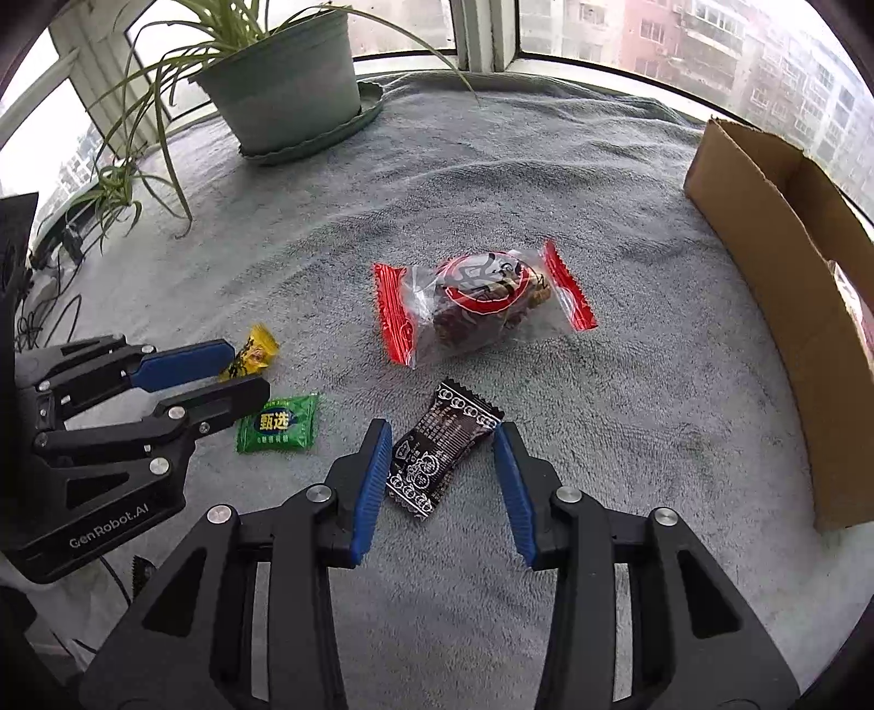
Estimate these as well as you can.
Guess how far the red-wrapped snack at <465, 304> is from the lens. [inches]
5
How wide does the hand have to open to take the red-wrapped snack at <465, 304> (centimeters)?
4
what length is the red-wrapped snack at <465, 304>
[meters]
0.08
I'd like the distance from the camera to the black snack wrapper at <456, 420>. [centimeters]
12
